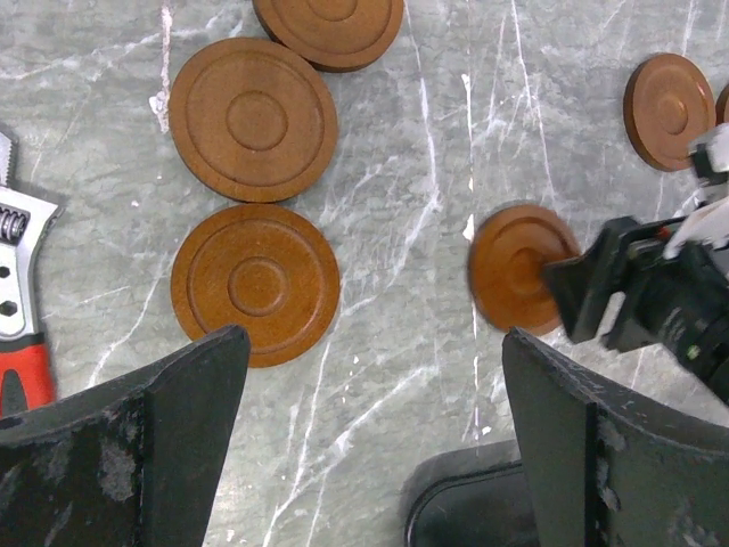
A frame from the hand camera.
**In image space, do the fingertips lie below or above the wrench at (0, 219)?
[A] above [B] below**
[B] below

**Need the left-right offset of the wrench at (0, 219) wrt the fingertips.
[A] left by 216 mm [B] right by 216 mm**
[A] left by 216 mm

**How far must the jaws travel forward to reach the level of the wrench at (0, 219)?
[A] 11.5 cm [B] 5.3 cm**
[A] 11.5 cm

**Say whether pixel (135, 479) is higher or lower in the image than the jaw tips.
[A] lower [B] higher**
[A] lower

